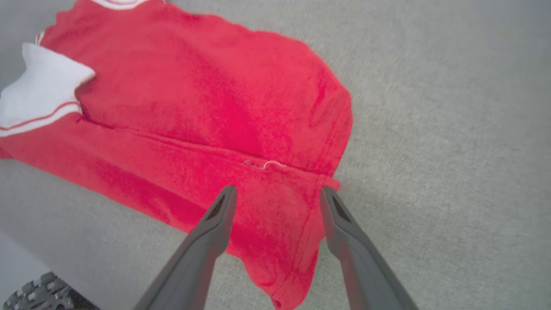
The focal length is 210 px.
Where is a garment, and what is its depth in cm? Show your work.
Location: (213, 100)
Edge pixels: (145, 213), (247, 30)
Size in the image = √((247 - 145)² + (213 - 30)²) = 210 px
Real size ≈ 20.8 cm
Depth = focal length × real size / size in the image = 210 × 20.8 / 210 = 20.8 cm
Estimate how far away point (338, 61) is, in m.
0.207
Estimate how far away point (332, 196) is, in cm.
9.9
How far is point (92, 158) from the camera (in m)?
0.207
